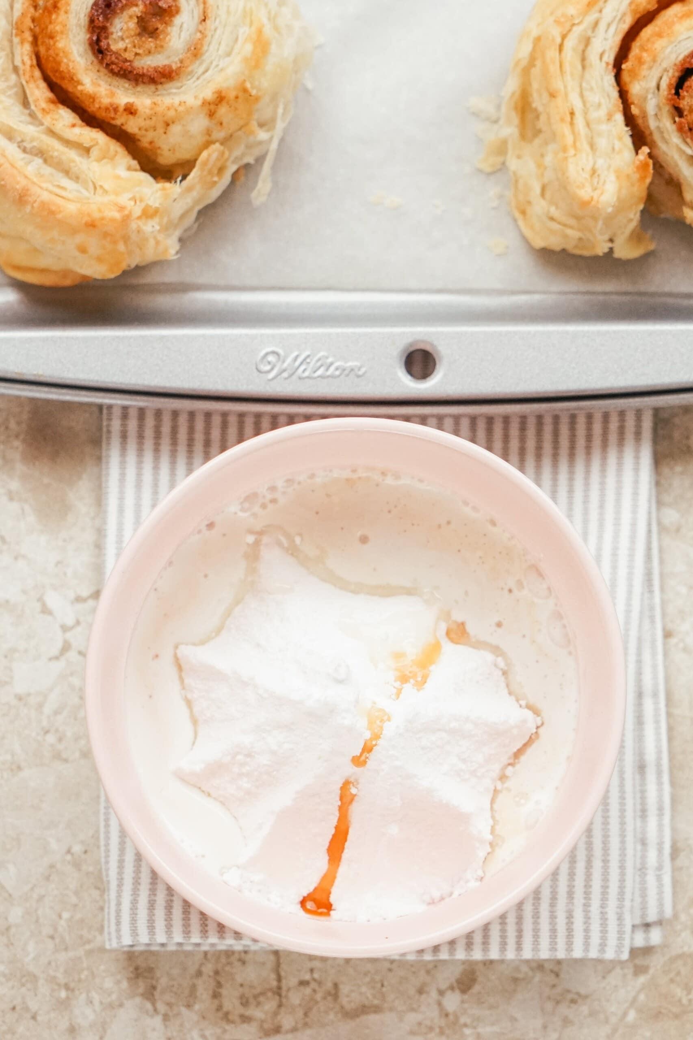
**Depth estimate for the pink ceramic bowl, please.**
about 409 millimetres

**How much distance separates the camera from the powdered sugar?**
about 392 millimetres

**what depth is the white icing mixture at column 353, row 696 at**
about 394 millimetres

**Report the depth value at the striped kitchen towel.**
about 431 millimetres

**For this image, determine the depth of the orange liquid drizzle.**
about 394 millimetres

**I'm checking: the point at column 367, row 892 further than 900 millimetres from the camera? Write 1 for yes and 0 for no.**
0

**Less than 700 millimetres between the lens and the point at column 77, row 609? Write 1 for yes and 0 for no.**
1

